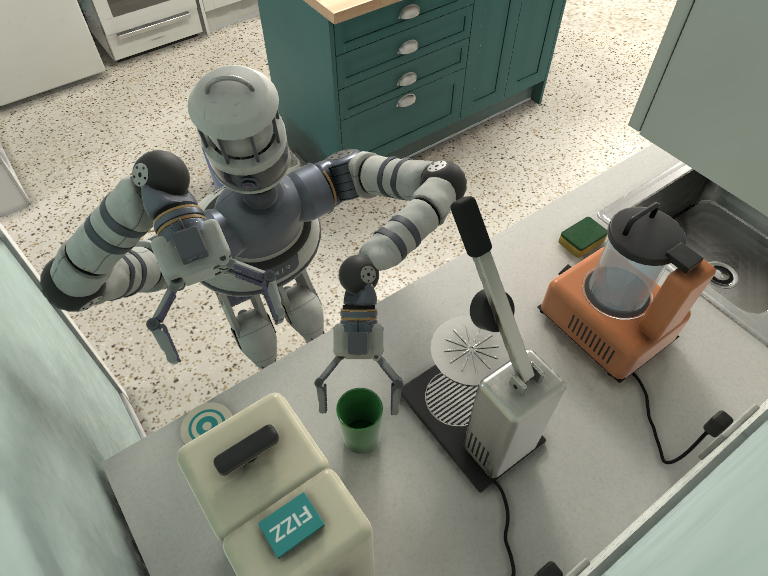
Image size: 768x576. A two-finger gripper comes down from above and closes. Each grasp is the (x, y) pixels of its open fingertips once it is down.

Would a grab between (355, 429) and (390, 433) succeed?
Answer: No

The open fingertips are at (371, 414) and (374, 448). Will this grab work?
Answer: Yes

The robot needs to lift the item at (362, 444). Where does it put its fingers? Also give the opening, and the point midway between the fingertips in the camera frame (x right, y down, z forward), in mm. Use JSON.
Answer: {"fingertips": [[339, 438], [386, 427]], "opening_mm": 82, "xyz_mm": [-35, 243, 984]}

